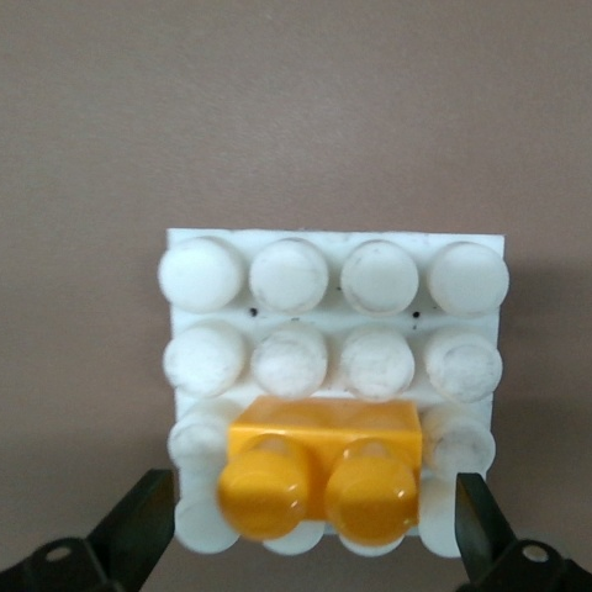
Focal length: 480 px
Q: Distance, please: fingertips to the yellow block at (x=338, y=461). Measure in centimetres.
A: 2.4 cm
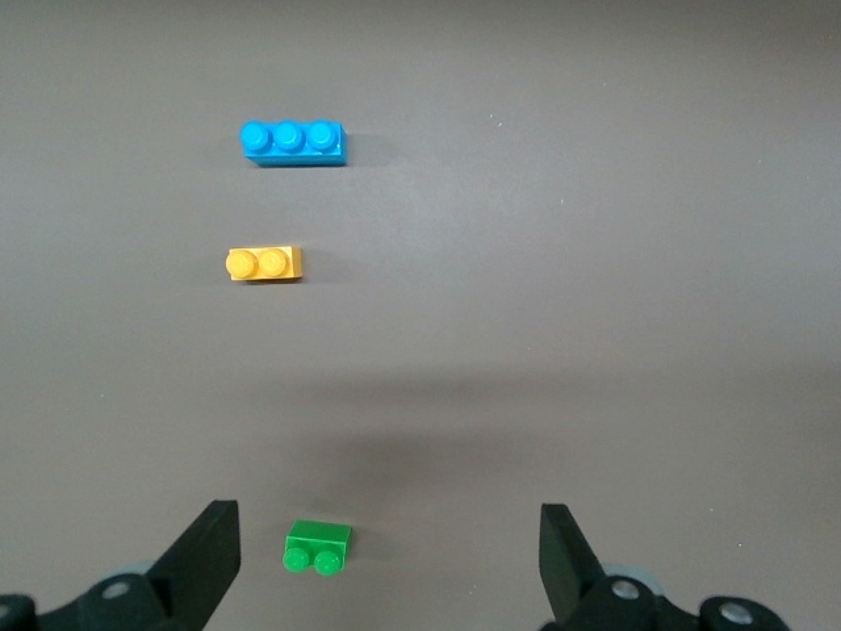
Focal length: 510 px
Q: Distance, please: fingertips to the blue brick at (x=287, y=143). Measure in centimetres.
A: 40.7 cm
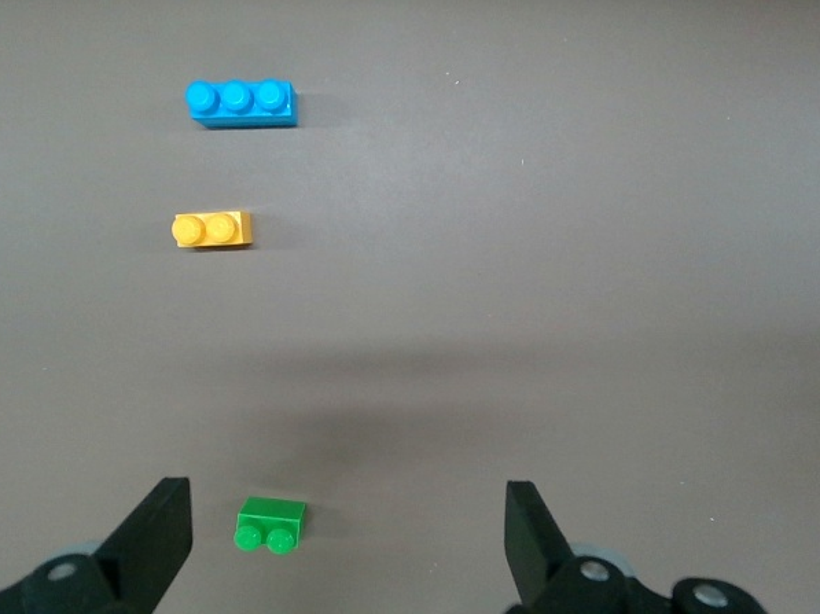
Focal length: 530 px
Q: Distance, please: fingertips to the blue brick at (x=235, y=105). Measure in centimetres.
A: 41.0 cm
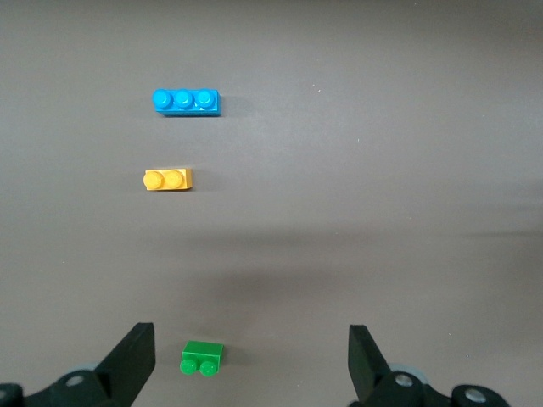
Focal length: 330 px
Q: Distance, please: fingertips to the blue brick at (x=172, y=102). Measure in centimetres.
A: 41.5 cm
